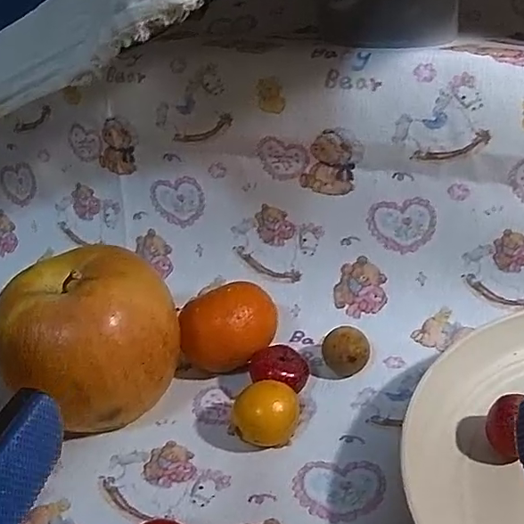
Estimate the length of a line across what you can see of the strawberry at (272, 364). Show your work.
Actual size ≈ 2.7 cm
Endpoints: (251, 359), (310, 373)
Size in the image = √((310 - 251)² + (373 - 359)²) = 61 px
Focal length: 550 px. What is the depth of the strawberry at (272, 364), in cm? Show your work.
Distance from the camera = focal length × actual size / size in the image = 550 × 2.7 / 61 = 24.3 cm
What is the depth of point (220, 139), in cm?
29.1
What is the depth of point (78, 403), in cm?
19.7
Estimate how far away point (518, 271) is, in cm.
27.3
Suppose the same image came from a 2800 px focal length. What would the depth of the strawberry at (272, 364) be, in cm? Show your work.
Distance from the camera = focal length × actual size / size in the image = 2800 × 2.7 / 61 = 123.9 cm
